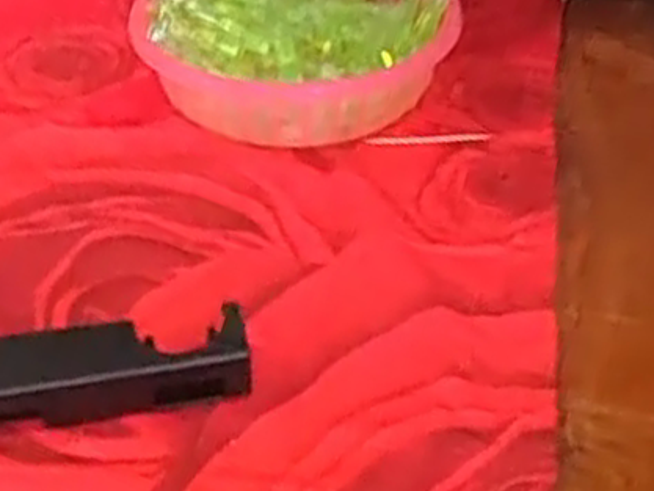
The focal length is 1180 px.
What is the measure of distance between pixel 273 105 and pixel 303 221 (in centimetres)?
6.1

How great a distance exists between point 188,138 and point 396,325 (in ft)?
0.564

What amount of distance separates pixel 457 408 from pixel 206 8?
0.257m

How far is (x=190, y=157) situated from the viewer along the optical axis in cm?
58.5

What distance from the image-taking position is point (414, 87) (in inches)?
23.48

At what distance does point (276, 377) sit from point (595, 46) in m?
0.316

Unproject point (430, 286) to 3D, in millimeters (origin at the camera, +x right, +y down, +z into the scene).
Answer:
(43, 17, 502)

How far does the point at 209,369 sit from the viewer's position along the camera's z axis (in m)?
0.444

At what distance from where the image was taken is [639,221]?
1.813 feet

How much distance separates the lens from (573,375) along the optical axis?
0.483 meters

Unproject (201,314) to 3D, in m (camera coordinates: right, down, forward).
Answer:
(-0.052, 0.028, 0.489)

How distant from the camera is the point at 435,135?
1.976 ft

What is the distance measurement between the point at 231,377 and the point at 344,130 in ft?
0.597

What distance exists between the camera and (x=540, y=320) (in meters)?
0.498

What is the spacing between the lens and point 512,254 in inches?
21.01

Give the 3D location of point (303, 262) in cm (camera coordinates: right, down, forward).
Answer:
(-1.1, 0.7, 52.4)

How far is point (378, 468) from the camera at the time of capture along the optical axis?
43.1 centimetres

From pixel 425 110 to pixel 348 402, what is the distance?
0.693ft
